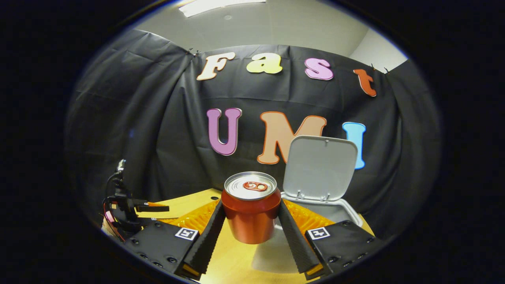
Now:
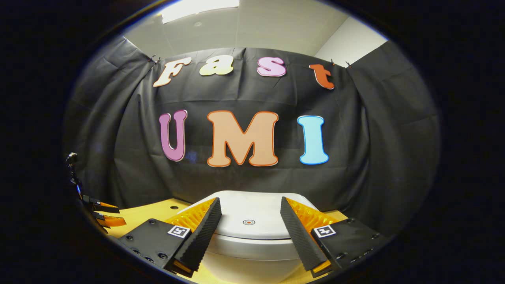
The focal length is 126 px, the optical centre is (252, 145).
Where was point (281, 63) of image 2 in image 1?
[328, 66]
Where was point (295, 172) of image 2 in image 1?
hidden
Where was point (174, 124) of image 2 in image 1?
[225, 120]
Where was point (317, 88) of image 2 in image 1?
[361, 95]
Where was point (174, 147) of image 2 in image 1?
[224, 142]
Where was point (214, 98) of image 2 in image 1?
[265, 97]
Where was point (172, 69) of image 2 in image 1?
[216, 63]
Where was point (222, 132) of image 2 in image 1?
[274, 132]
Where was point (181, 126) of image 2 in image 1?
[234, 124]
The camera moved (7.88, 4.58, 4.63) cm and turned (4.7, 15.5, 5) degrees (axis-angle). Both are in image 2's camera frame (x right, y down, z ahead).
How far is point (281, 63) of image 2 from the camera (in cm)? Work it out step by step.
Match in image 1: (328, 66)
Lens distortion: too large to triangulate
Depth by eye ≈ 66.5 cm
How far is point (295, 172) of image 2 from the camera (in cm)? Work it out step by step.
Match in image 1: hidden, so can't triangulate
Depth by eye ≈ 60.9 cm
